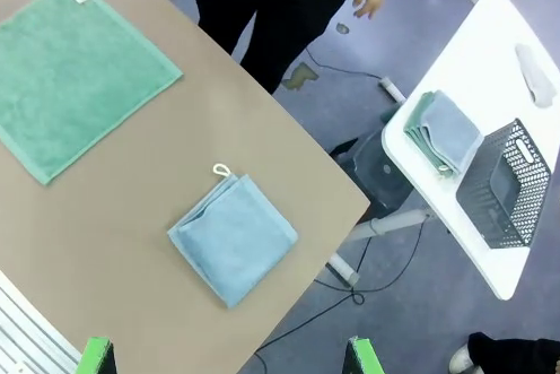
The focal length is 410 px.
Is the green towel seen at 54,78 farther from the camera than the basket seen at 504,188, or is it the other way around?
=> basket
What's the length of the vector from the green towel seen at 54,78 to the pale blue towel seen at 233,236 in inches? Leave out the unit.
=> 17.5
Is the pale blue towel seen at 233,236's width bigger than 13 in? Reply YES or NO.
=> NO
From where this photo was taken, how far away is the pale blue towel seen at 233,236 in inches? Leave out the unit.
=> 28.0
